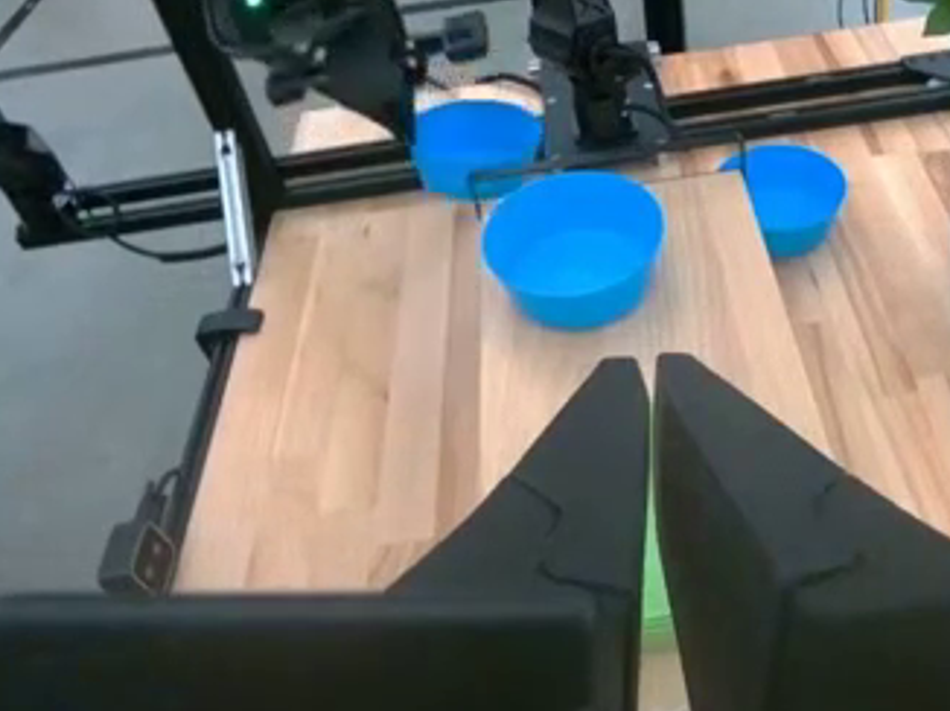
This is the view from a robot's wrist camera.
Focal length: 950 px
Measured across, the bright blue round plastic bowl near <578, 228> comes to 11 centimetres.
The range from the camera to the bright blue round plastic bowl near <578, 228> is 65 centimetres.
